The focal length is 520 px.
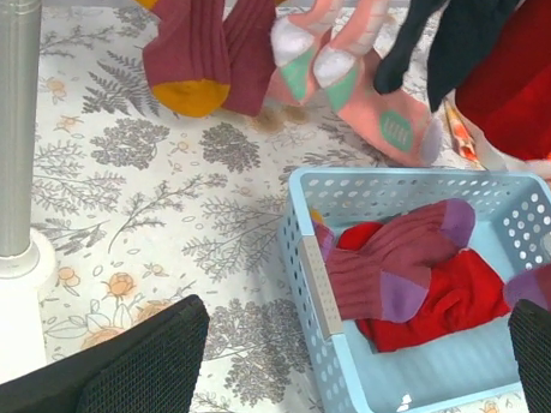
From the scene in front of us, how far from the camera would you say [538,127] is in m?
0.413

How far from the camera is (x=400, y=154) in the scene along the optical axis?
0.552 meters

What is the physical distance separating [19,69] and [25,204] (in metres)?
0.105

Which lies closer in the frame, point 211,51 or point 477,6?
point 477,6

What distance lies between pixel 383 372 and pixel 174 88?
1.017 ft

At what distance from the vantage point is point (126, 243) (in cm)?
43.7

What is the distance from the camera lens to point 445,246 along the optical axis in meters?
0.504

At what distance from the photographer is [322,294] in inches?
14.12

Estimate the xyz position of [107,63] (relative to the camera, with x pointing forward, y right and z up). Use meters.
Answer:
(0.547, -0.159, 0.138)

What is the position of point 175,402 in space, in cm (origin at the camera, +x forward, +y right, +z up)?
(12.7, -2.3, -4.7)

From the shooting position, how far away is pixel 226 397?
38.3 cm

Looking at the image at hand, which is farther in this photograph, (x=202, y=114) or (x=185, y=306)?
(x=202, y=114)

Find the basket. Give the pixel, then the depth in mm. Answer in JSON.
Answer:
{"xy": [420, 384], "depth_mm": 425}

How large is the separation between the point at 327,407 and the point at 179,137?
0.285m

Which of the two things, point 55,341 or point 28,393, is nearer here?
point 28,393

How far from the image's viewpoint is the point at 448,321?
452 millimetres

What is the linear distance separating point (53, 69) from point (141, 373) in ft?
1.560

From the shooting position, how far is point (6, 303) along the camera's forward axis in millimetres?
366
